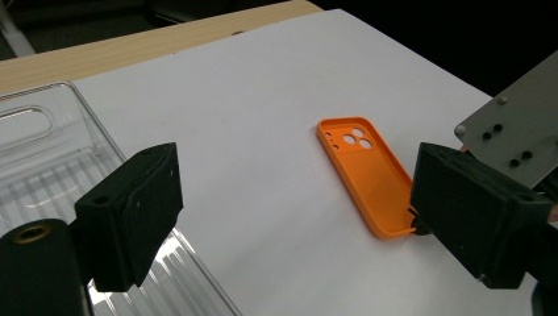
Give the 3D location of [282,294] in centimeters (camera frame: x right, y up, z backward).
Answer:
(0.3, -10.6, -22.1)

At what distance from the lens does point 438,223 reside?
0.086m

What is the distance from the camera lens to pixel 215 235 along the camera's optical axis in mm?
240

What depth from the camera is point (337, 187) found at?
0.980 feet

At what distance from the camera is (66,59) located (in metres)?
0.364

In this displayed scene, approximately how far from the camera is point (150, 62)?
36.5cm

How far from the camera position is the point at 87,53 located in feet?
1.246

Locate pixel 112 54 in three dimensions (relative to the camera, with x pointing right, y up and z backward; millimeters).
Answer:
(-228, 142, -389)

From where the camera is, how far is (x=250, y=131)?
0.325 metres

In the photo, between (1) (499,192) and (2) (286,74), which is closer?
(1) (499,192)

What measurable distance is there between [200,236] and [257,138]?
126 mm

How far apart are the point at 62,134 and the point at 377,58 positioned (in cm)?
46.4

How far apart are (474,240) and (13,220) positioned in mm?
287

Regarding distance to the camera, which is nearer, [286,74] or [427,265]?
[427,265]

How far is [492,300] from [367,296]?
0.121 m

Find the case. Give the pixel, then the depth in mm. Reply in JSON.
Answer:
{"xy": [369, 177], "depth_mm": 315}

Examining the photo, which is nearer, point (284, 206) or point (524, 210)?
point (524, 210)

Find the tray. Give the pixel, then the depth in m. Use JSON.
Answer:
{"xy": [40, 152], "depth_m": 0.247}

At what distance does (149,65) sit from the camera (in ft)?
1.188
